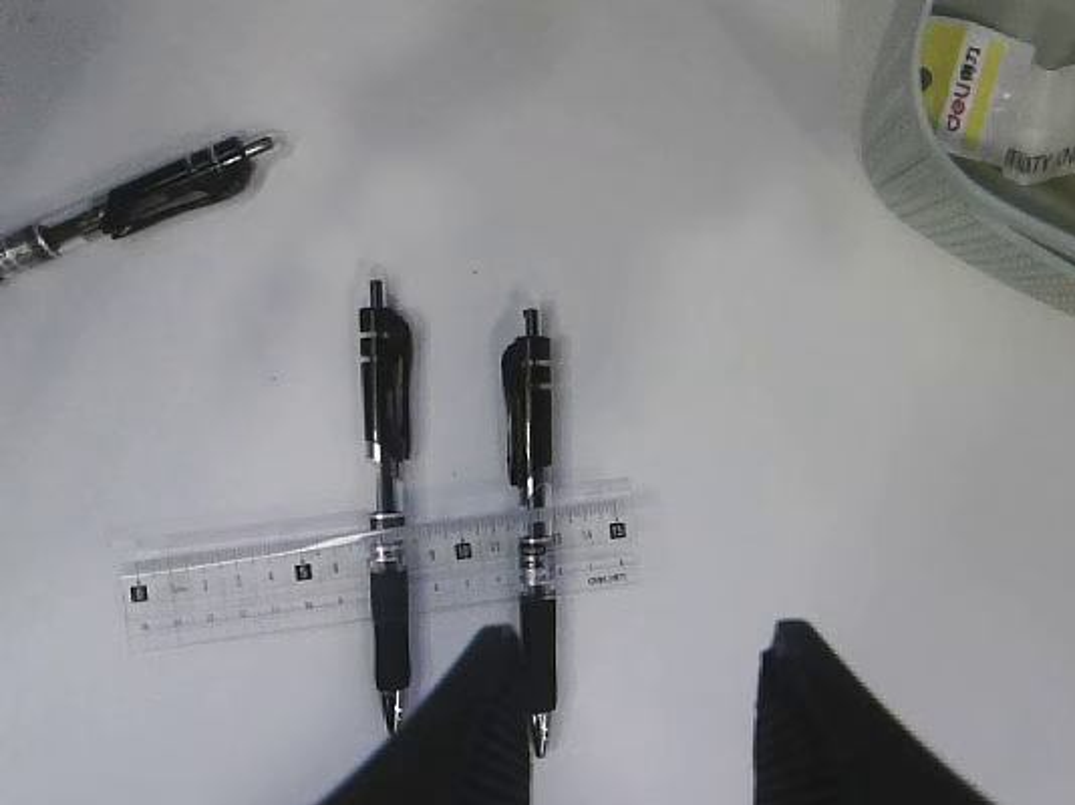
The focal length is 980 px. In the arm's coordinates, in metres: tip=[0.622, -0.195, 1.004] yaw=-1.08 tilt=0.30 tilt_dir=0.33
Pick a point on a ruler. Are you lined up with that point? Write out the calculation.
Ruler: pixel (186, 594)
Where the gripper would land: (595, 435)
Gap right in the image ≈ -0.130 m
Gap up in the image ≈ -0.048 m
Image right, in the arm's axes = (cos(yaw), sin(yaw)) = (cos(-1.08), sin(-1.08)) = (0.471, -0.882)
Image up, in the arm's axes = (-sin(yaw), cos(yaw)) = (0.882, 0.471)
Move = gap right · image right + gap up · image up = -0.130 · (0.471, -0.882) + (-0.048) · (0.882, 0.471) = (-0.104, 0.092) m
Goal = tip + move = (0.622, -0.195) + (-0.104, 0.092) = (0.518, -0.103) m
Distance to move = √((-0.104)² + 0.092²) = 0.139 m
Lined up (within 0.02 m)? 0.139 ≥ 0.02, so no
